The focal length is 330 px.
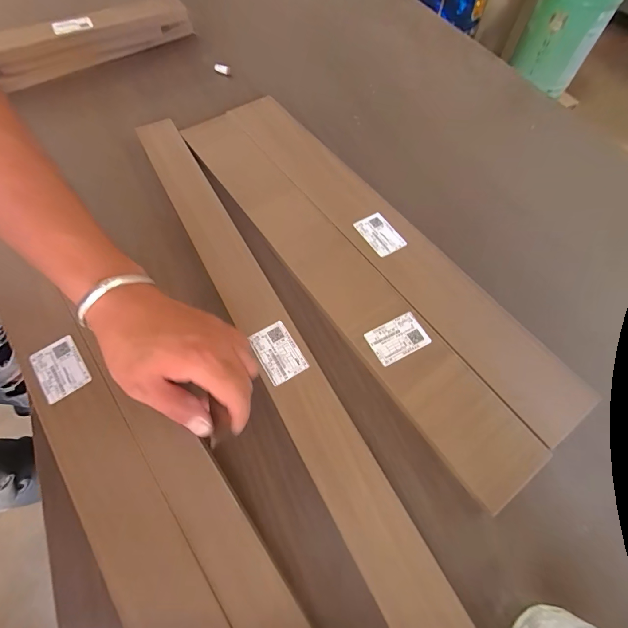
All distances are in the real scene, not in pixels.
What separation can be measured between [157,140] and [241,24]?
640mm

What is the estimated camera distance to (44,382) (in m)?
0.32

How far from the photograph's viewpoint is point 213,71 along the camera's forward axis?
0.60 m

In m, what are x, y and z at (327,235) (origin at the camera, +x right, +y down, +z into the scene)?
(0.017, -0.096, 0.412)

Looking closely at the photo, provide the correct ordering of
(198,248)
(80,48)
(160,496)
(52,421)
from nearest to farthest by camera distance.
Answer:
(160,496), (52,421), (198,248), (80,48)

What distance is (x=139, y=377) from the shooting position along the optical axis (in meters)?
0.24

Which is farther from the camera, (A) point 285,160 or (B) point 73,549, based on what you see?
(A) point 285,160

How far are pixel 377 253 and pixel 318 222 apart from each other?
0.279 ft

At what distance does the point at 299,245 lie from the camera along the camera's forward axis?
0.41 m

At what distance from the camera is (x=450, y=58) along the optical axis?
2.106 feet

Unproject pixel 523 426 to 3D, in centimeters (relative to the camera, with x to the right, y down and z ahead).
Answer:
(19.6, 10.5, 31.3)

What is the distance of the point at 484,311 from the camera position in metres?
0.35

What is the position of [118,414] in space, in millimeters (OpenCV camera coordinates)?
(-180, 93, 307)

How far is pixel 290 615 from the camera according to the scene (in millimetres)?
244

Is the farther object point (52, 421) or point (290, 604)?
point (52, 421)

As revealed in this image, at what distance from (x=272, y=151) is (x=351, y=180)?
0.13 metres

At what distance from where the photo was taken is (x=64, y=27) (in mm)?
549

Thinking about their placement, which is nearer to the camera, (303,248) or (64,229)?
(64,229)

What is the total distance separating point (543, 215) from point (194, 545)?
0.66 m

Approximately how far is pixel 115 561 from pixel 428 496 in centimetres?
25.9

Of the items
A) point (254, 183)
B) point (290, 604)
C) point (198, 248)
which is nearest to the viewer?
point (290, 604)

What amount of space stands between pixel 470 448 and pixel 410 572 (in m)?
0.11

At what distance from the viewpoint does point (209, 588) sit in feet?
0.82
